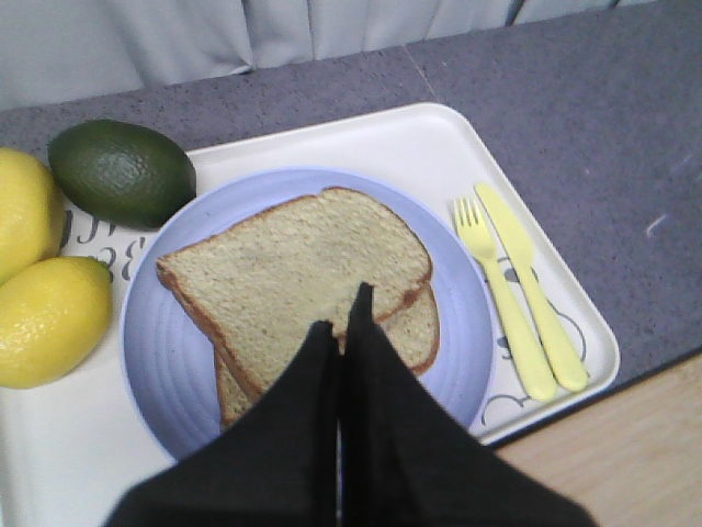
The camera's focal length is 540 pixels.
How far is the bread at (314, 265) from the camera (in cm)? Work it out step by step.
True size ≈ 13.7 cm
Opposite edges: (203, 331), (398, 217)
Apparent size = √((398 - 203)² + (331 - 217)²) = 226 px
Distance from the camera = focal length × true size / apparent size = 540 × 13.7 / 226 = 32.7 cm
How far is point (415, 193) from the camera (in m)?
0.420
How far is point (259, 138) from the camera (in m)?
0.410
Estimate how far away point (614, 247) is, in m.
0.431
